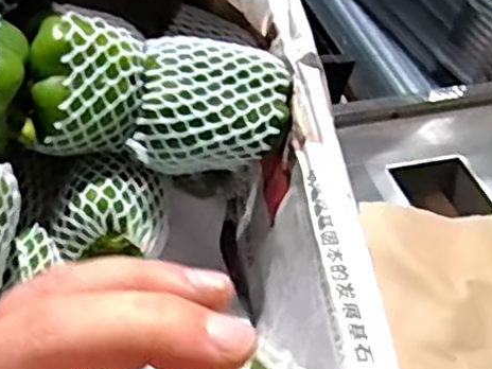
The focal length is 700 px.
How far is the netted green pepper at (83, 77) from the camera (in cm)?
52.6
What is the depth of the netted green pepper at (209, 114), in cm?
53.5
